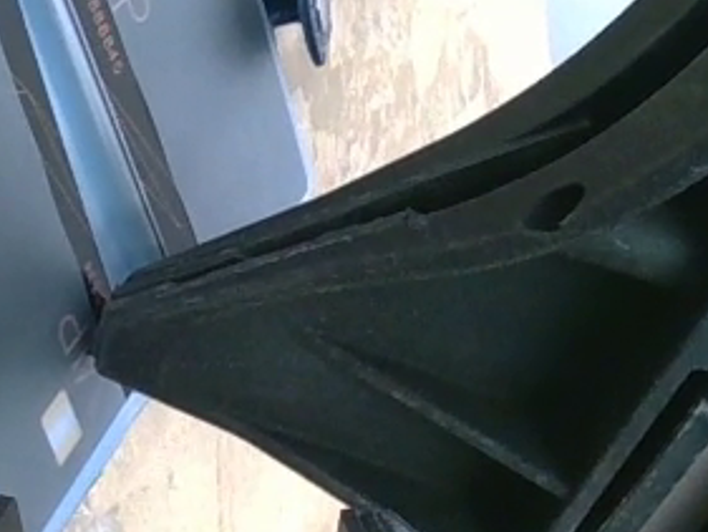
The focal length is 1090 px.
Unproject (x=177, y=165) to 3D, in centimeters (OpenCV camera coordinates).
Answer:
(-3.3, -1.9, 20.1)

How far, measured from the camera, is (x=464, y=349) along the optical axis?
0.528 ft

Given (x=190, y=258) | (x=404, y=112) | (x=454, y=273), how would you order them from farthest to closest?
(x=404, y=112), (x=190, y=258), (x=454, y=273)

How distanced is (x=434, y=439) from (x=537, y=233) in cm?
4.1

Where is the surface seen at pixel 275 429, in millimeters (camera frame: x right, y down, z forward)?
(-13, 27, 175)

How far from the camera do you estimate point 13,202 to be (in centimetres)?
16.2

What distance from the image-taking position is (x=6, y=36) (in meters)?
0.158

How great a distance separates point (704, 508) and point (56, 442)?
0.102 meters

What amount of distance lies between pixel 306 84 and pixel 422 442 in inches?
5.19

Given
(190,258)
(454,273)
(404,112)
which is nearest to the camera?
(454,273)

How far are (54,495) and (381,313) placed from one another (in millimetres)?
66

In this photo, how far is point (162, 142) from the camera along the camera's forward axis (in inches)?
7.72

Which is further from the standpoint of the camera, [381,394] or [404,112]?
[404,112]

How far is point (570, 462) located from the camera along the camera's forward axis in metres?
0.160

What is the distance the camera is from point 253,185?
0.228m

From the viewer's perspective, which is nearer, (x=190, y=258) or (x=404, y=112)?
(x=190, y=258)

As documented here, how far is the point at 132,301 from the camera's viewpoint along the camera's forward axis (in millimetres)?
172

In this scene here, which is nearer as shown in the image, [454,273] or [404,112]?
[454,273]

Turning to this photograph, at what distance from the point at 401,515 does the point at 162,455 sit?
2.84 inches

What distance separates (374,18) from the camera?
315 mm

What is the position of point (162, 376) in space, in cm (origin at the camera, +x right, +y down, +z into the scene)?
(-3.1, 1.8, 17.3)

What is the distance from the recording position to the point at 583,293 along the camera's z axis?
15.3 cm

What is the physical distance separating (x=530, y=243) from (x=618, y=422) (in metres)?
0.029
